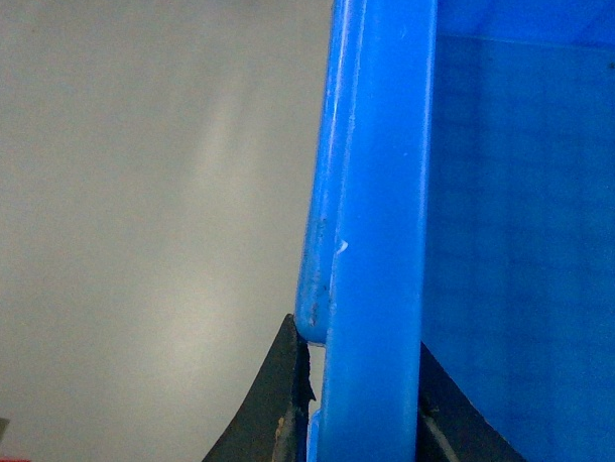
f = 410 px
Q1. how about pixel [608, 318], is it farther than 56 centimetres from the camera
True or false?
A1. False

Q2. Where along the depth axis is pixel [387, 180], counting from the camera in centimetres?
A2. 7.1 centimetres

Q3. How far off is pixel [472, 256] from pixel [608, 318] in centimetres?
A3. 8.7 centimetres

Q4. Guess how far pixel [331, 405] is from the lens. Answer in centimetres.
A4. 6.0 centimetres

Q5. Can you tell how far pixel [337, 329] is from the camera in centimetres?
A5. 6.4 centimetres

